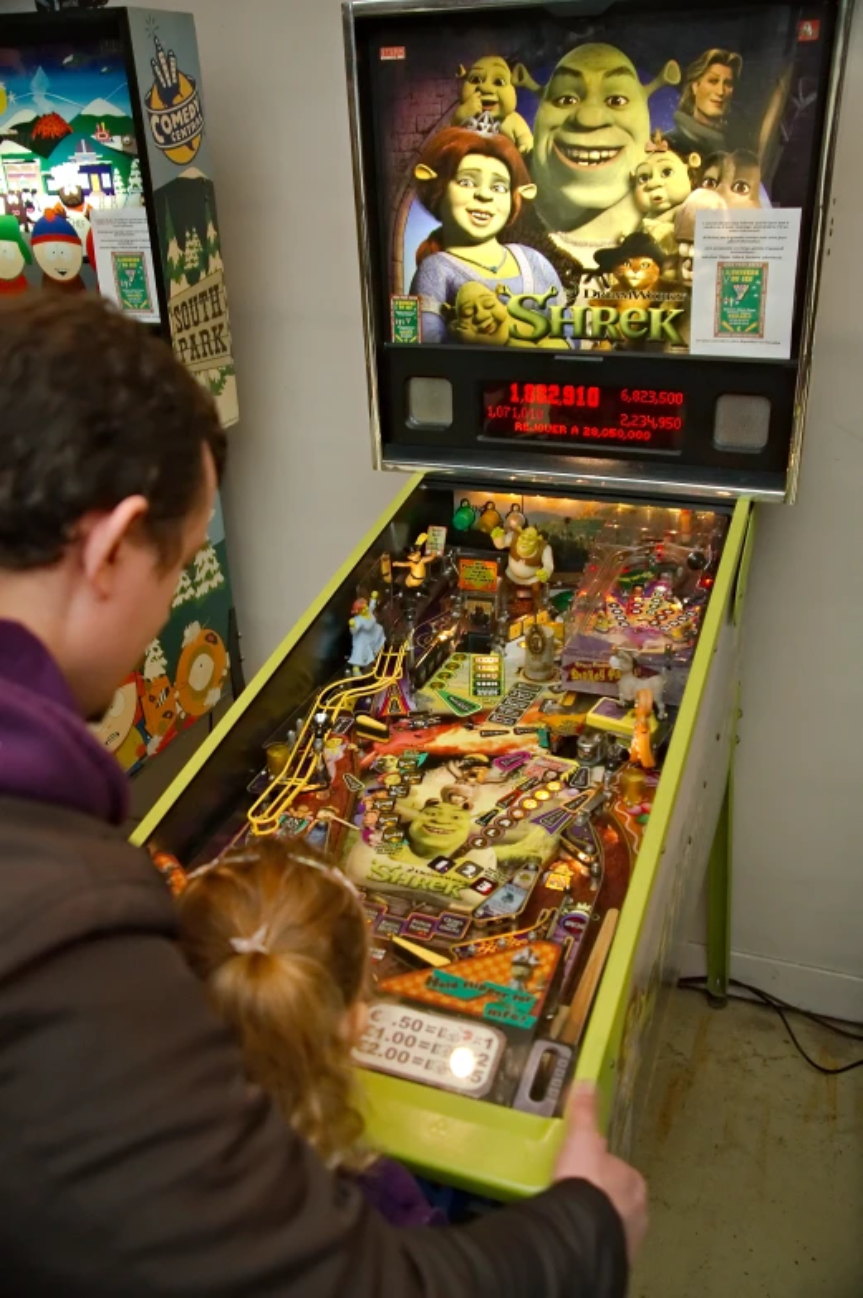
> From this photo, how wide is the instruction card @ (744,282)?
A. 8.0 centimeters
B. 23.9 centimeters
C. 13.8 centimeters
C.
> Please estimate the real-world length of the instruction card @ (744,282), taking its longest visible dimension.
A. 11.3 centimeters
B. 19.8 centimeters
B.
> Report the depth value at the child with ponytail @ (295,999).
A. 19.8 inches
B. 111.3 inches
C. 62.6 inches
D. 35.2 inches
C.
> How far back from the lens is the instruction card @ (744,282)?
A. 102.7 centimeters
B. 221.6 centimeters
B.
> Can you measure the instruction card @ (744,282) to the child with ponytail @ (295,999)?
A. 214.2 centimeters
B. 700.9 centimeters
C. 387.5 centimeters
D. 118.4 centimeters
D.
